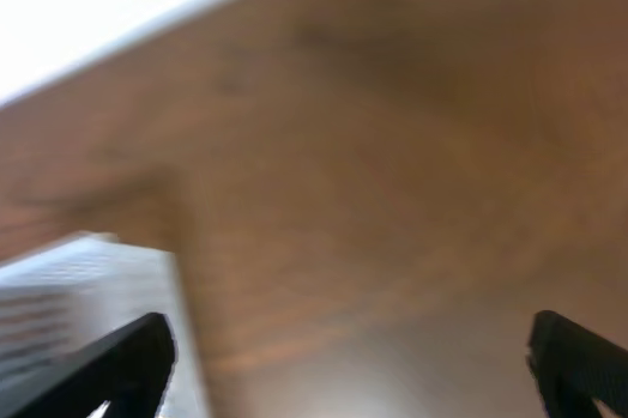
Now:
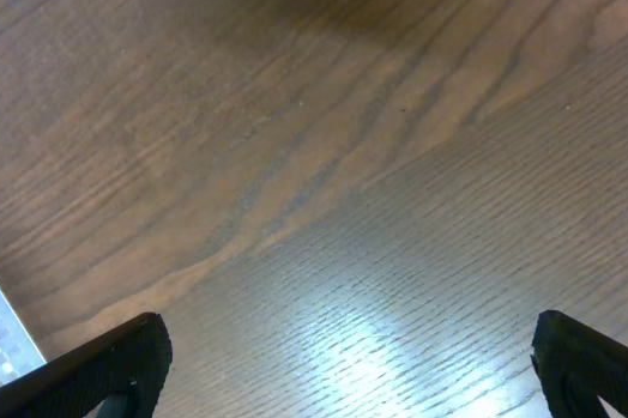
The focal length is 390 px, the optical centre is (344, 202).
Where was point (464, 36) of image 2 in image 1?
[545, 193]
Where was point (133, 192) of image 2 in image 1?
[296, 260]
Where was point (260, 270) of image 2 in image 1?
[378, 333]
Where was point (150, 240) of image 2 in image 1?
[299, 297]
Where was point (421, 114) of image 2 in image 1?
[511, 239]
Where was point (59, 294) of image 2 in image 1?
[219, 327]
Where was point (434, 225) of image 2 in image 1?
[513, 321]
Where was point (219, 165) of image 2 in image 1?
[362, 252]
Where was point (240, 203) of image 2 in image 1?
[372, 281]
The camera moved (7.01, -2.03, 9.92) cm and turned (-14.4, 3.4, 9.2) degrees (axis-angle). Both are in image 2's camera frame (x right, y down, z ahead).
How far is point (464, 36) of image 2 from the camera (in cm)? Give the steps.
In image 1: (545, 193)
Lens distortion: small
Corrected for the turn = (545, 193) rotated by (14.4, -3.4, -9.2) degrees = (513, 63)
Parallax in x = 513 - 464 = 49 px
Pixels from centre = 513 - 344 = 169 px
Depth = (focal length * move right - pixels from centre * move ahead) / parallax = (390 * 7.01 - 169 * 9.92) / 49 = (2733.9 - 1676.48) / 49 = 1057.42 / 49 = 21.6 cm
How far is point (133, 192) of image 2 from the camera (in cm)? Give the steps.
In image 1: (296, 260)
Lens distortion: small
Corrected for the turn = (296, 260) rotated by (14.4, -3.4, -9.2) degrees = (275, 171)
Parallax in x = 275 - 133 = 142 px
Pixels from centre = 275 - 344 = -69 px
Depth = (focal length * move right - pixels from centre * move ahead) / parallax = (390 * 7.01 - (-69) * 9.92) / 142 = (2733.9 - (-684.48)) / 142 = 3418.38 / 142 = 24.1 cm
